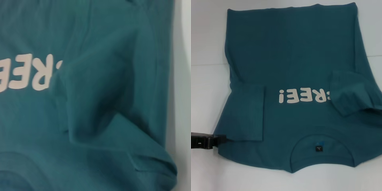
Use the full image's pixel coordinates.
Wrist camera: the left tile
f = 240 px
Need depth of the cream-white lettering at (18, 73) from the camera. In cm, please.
Roughly 35.2 centimetres.

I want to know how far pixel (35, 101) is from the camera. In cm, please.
About 31.8 centimetres from the camera.

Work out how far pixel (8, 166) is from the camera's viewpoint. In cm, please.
Estimated at 30.4 centimetres.

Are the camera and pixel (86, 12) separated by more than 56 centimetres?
no

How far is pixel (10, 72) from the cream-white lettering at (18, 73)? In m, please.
Looks like 0.018 metres.

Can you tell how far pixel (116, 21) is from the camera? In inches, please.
11.6 inches, roughly.

